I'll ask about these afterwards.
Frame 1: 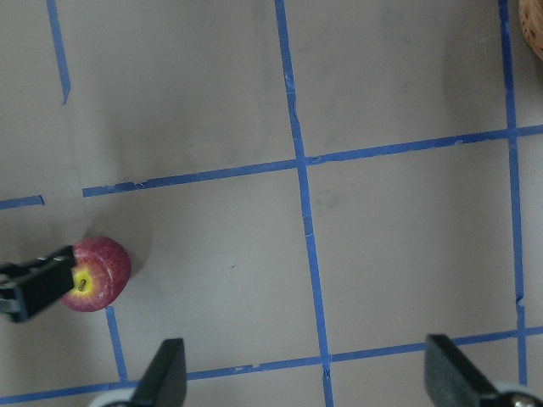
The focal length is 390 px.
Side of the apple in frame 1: left.
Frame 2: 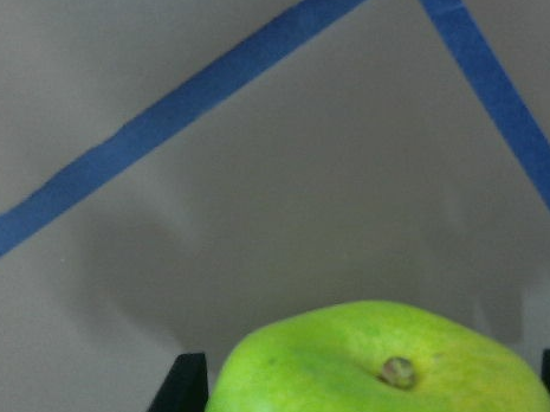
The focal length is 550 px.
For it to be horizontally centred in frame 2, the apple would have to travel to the left.
